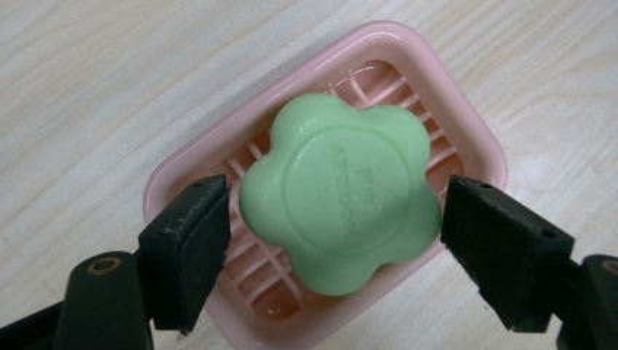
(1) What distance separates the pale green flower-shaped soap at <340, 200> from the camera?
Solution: about 96 mm
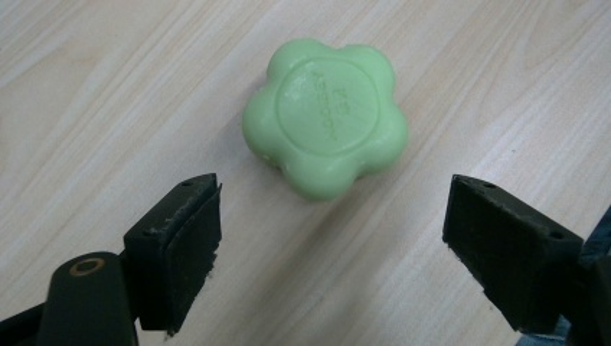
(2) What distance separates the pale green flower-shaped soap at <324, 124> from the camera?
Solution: about 115 mm
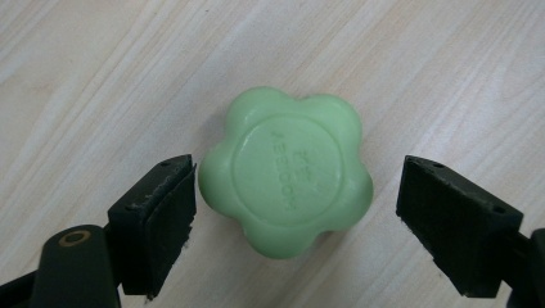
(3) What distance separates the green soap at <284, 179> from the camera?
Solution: about 96 mm
